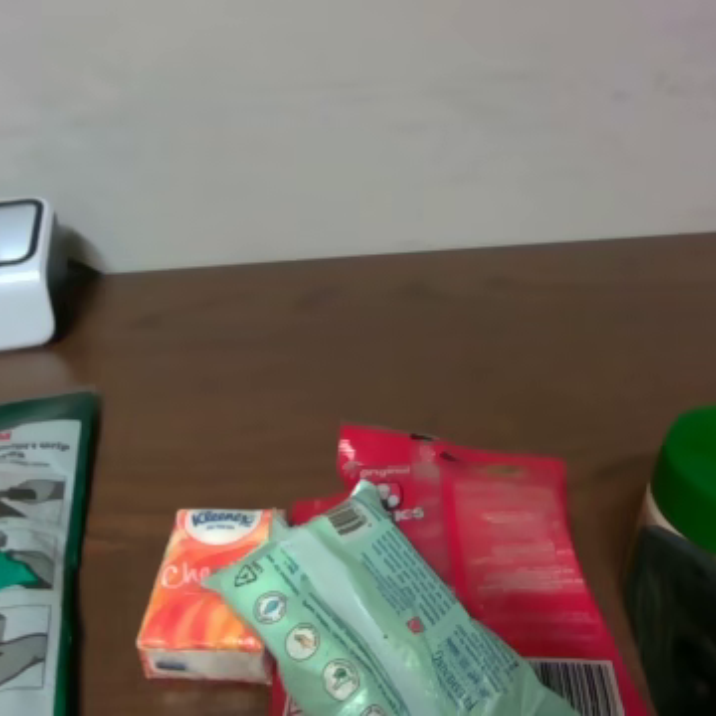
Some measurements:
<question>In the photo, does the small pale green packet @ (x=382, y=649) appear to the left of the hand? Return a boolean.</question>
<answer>False</answer>
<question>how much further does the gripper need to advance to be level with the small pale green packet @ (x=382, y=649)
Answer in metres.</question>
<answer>0.080 m</answer>
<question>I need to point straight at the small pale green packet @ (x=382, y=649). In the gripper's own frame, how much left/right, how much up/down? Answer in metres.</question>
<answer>Right: 0.030 m / down: 0.103 m</answer>
